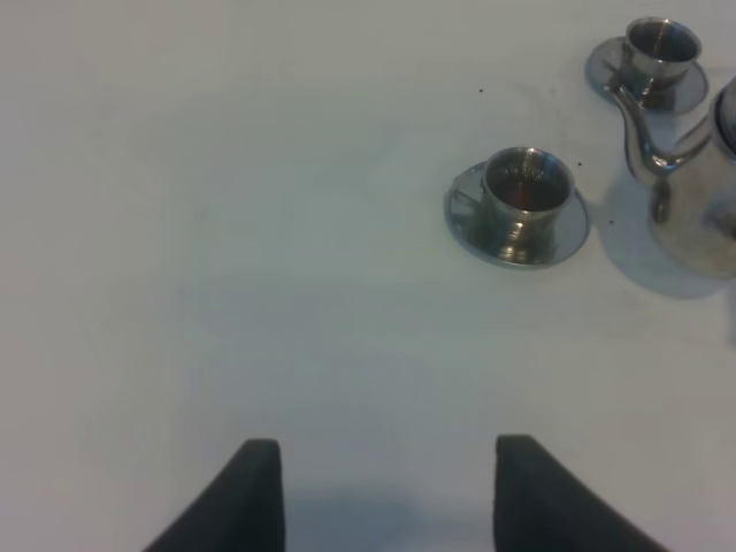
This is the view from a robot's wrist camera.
Input: Which is nearer in depth, the spot at (662, 416) or the spot at (580, 143)? Return JSON.
Output: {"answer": "spot at (662, 416)"}
Input: What is the distance between the camera and the spot at (573, 418), in cm? Round it. Return JSON.
Output: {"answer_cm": 34}
Input: i need the depth for the spot at (109, 231)
In cm, please. Round it. Return JSON.
Output: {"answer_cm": 39}
Input: How far away from the viewer does the spot at (622, 132) sit, in cm? Round it. Return JSON.
Output: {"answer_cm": 48}
Input: For the log: distance between the spot at (109, 231) and the spot at (208, 516), in cm? Round it. Return JSON.
Output: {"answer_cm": 32}
Input: need distance the spot at (190, 334) to the spot at (662, 416)
In cm, please. Round it. Return JSON.
Output: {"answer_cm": 24}
